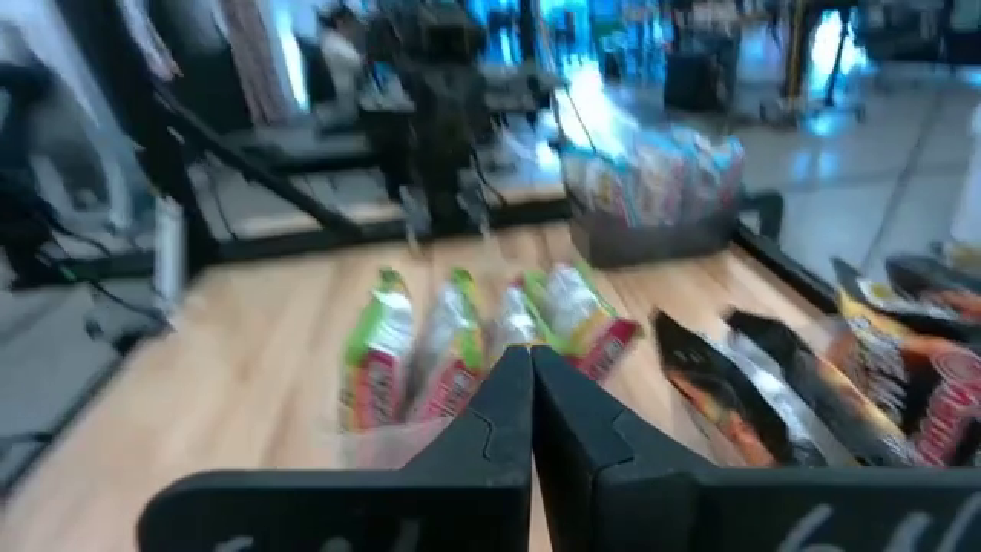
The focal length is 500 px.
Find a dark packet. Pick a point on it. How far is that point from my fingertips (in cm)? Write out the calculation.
Where the fingertips would meet: at (537, 366), depth ≈ 10.9 cm
Dark packet: at (702, 373), depth ≈ 27.3 cm
Ahead = object depth - fingertip depth = 27.3 - 10.9 = 16.4 cm
Right of the fingertips ≈ 10.7 cm
Down from the fingertips ≈ 3.2 cm
Total distance = sqrt(ahead^2 + right^2 + down^2) = sqrt(16.4^2 + 10.7^2 + 3.2^2) = 19.8 cm
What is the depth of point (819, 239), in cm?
239.4
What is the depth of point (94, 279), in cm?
72.3
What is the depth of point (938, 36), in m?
3.75
